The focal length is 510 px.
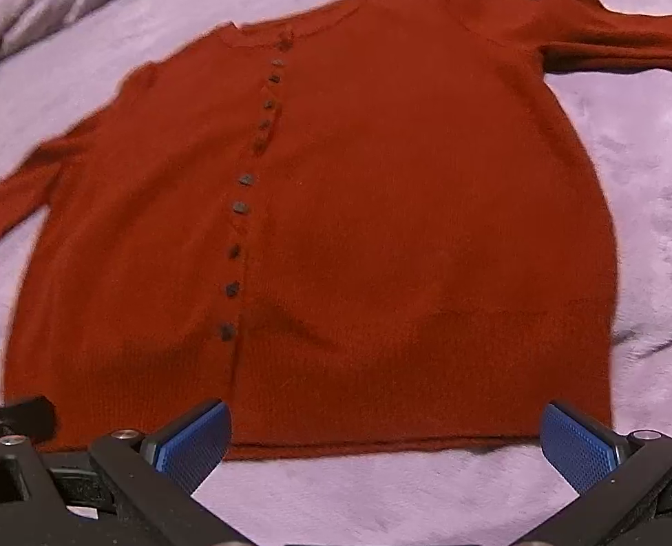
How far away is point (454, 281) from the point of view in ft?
0.924

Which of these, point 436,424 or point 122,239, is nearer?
point 436,424

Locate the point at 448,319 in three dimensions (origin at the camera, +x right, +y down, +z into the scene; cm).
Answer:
(6.0, 2.5, 27.1)

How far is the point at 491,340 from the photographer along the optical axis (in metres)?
0.257

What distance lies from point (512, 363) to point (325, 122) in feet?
0.815

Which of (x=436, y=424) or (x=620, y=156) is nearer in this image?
(x=436, y=424)

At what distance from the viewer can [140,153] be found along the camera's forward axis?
0.467 meters

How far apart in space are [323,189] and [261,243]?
5.9 centimetres

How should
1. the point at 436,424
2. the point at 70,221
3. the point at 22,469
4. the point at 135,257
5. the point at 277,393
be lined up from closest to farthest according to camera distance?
1. the point at 22,469
2. the point at 436,424
3. the point at 277,393
4. the point at 135,257
5. the point at 70,221

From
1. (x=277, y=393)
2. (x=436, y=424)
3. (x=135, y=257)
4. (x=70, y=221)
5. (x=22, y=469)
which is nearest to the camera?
(x=22, y=469)

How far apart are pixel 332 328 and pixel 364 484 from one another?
3.57 inches

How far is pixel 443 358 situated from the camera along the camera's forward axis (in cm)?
26.3

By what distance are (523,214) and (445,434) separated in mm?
138

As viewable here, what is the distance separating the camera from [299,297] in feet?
1.015

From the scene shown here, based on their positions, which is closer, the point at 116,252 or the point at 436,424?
the point at 436,424

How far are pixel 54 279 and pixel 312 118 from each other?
260mm

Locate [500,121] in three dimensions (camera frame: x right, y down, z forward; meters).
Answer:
(0.117, -0.110, 0.344)

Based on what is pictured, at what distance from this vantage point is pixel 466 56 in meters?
0.404

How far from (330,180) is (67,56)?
727 millimetres

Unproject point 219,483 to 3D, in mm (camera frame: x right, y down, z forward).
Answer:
(-69, 120, 274)

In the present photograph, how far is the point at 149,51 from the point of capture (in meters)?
0.649

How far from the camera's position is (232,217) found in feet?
1.199

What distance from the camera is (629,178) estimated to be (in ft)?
0.945
